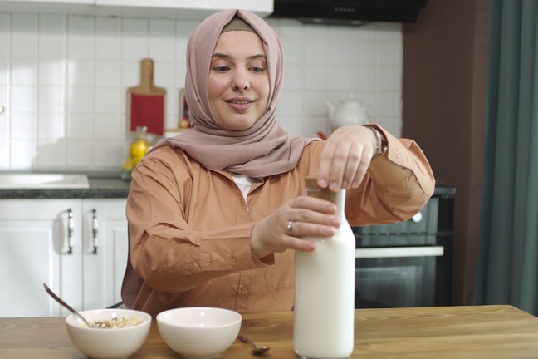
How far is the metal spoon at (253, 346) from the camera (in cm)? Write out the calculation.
Opposite edges: (237, 337), (268, 351)
Actual size parallel to the image plane ≈ 5.0 cm
Apparent size = √((268 - 237)² + (351 - 337)²) = 34 px
Focal length ≈ 720 px
Depth = focal length × actual size / apparent size = 720 × 5.0 / 34 = 105.9 cm
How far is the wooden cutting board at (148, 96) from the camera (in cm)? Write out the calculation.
Opposite edges: (150, 58), (147, 132)
Actual size parallel to the image plane ≈ 32.3 cm
Apparent size = √((150 - 147)² + (132 - 58)²) = 74 px
Depth = focal length × actual size / apparent size = 720 × 32.3 / 74 = 314.3 cm
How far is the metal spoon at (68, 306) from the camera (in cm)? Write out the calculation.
Opposite edges: (42, 285), (89, 326)
Actual size parallel to the image plane ≈ 9.0 cm
Apparent size = √((89 - 42)² + (326 - 285)²) = 62 px
Depth = focal length × actual size / apparent size = 720 × 9.0 / 62 = 104.5 cm
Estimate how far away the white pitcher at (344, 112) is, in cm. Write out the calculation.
Opposite edges: (327, 117), (365, 109)
Actual size parallel to the image plane ≈ 16.8 cm
Apparent size = √((365 - 327)² + (117 - 109)²) = 39 px
Depth = focal length × actual size / apparent size = 720 × 16.8 / 39 = 310.2 cm
